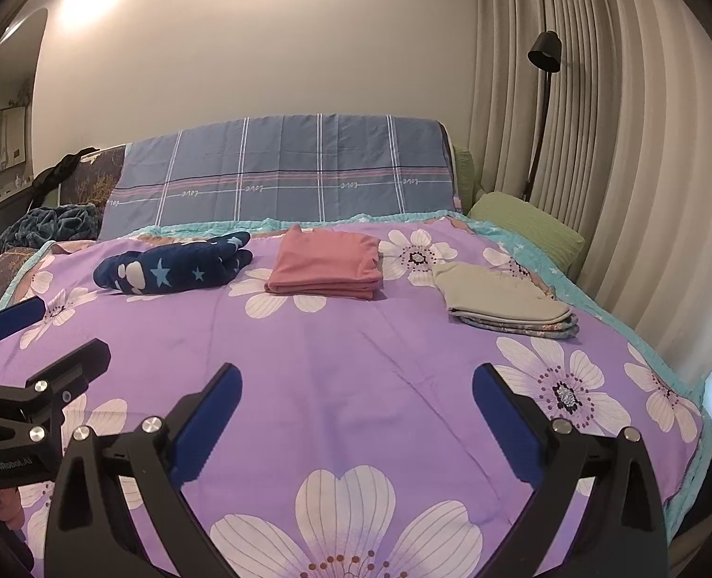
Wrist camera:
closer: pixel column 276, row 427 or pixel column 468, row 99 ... Pixel column 276, row 427
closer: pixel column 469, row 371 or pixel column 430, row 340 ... Pixel column 469, row 371
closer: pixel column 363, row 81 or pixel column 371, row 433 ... Pixel column 371, row 433
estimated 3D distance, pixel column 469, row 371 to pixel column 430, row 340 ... 7.5 centimeters
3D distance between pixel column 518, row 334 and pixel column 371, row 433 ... 28.1 centimeters
